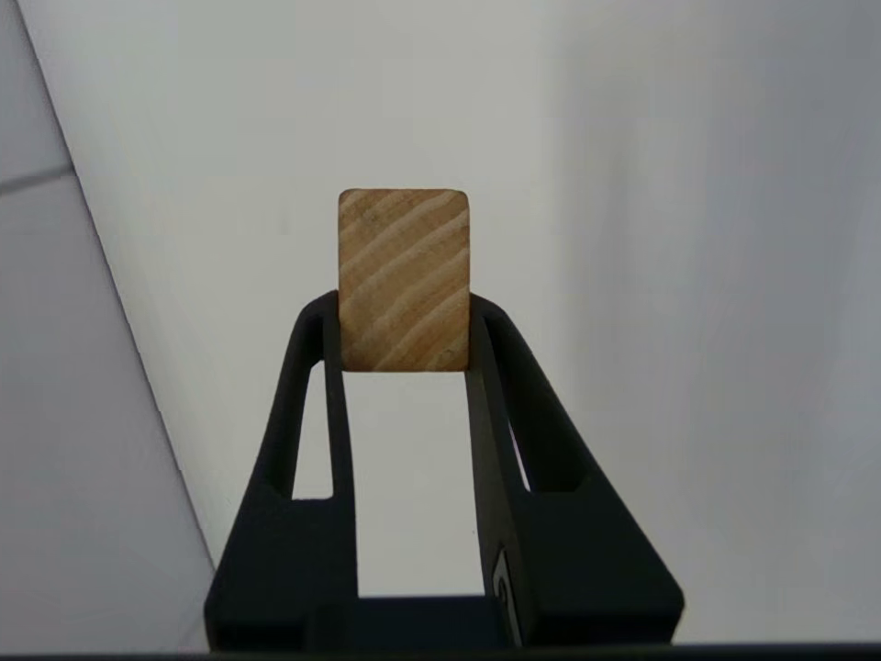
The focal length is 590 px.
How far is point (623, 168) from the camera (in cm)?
27.3
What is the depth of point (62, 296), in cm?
39.9
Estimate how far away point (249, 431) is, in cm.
45.3
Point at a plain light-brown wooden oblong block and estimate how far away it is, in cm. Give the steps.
Pixel: (401, 223)
Endpoints: (404, 189), (404, 371)
Span in the image = 371 - 189 = 182 px
Actual span ≈ 3.5 cm
Distance = focal length × actual span / span in the image = 590 × 3.5 / 182 = 11.3 cm
